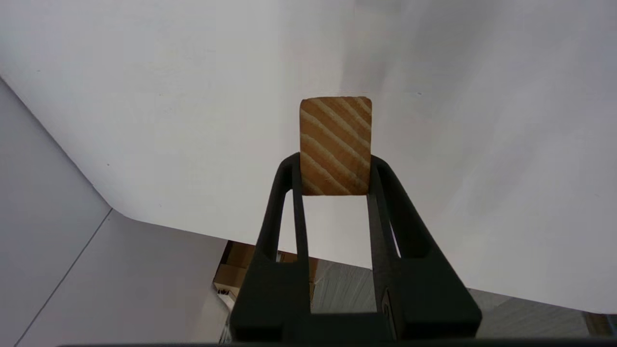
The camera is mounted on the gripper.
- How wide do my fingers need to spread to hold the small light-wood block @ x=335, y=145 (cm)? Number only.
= 2.5
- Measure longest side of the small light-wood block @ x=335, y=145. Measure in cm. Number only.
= 3.5
